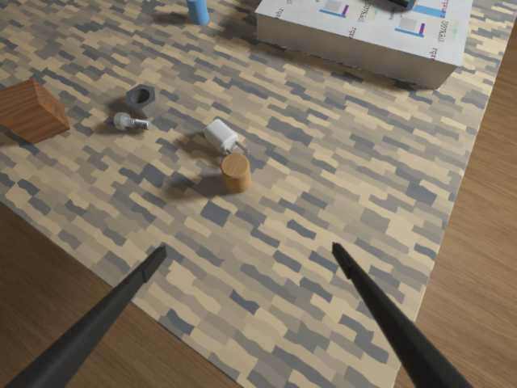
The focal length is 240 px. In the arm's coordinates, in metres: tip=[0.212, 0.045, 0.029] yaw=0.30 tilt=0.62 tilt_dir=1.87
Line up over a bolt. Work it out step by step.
Bolt: at (128, 123)
Going straight down, the gripper lands at: (255, 266)
Offset right in the picture ~ -0.136 m
Offset up in the picture ~ 0.150 m
Picture right, in the arm's axes = (cos(yaw), sin(yaw)) = (cos(0.30), sin(0.30)) = (0.955, 0.296)
Picture up, in the arm's axes = (-sin(yaw), cos(yaw)) = (-0.296, 0.955)
Move = offset right * picture right + offset up * picture up = -0.136 * (0.955, 0.296) + 0.150 * (-0.296, 0.955) = (-0.174, 0.103) m
Target = tip + move = (0.212, 0.045) + (-0.174, 0.103) = (0.038, 0.148) m
Length of the move = sqrt((-0.174)**2 + 0.103**2) = 0.202 m
Lined up already (within 0.02 m)? 0.202 >= 0.02, so no
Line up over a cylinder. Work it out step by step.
Cylinder: at (236, 172)
Going straight down, the gripper lands at: (255, 266)
Offset right in the picture ~ -0.016 m
Offset up in the picture ~ 0.075 m
Picture right, in the arm's axes = (cos(yaw), sin(yaw)) = (cos(0.30), sin(0.30)) = (0.955, 0.296)
Picture up, in the arm's axes = (-sin(yaw), cos(yaw)) = (-0.296, 0.955)
Move = offset right * picture right + offset up * picture up = -0.016 * (0.955, 0.296) + 0.075 * (-0.296, 0.955) = (-0.037, 0.067) m
Target = tip + move = (0.212, 0.045) + (-0.037, 0.067) = (0.175, 0.112) m
Length of the move = sqrt((-0.037)**2 + 0.067**2) = 0.077 m
Lined up already (within 0.02 m)? 0.077 >= 0.02, so no
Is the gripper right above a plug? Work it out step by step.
Plug: at (222, 137)
Going straight down, the gripper lands at: (255, 266)
Offset right in the picture ~ -0.032 m
Offset up in the picture ~ 0.121 m
Picture right, in the arm's axes = (cos(yaw), sin(yaw)) = (cos(0.30), sin(0.30)) = (0.955, 0.296)
Picture up, in the arm's axes = (-sin(yaw), cos(yaw)) = (-0.296, 0.955)
Move = offset right * picture right + offset up * picture up = -0.032 * (0.955, 0.296) + 0.121 * (-0.296, 0.955) = (-0.066, 0.106) m
Target = tip + move = (0.212, 0.045) + (-0.066, 0.106) = (0.146, 0.151) m
Length of the move = sqrt((-0.066)**2 + 0.106**2) = 0.125 m
Lined up (within 0.02 m)? 0.125 >= 0.02, so no
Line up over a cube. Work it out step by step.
Cube: at (32, 111)
Going straight down, the gripper lands at: (255, 266)
Offset right in the picture ~ -0.220 m
Offset up in the picture ~ 0.148 m
Picture right, in the arm's axes = (cos(yaw), sin(yaw)) = (cos(0.30), sin(0.30)) = (0.955, 0.296)
Picture up, in the arm's axes = (-sin(yaw), cos(yaw)) = (-0.296, 0.955)
Move = offset right * picture right + offset up * picture up = -0.220 * (0.955, 0.296) + 0.148 * (-0.296, 0.955) = (-0.254, 0.076) m
Target = tip + move = (0.212, 0.045) + (-0.254, 0.076) = (-0.042, 0.121) m
Length of the move = sqrt((-0.254)**2 + 0.076**2) = 0.265 m
Lined up already (within 0.02 m)? 0.265 >= 0.02, so no
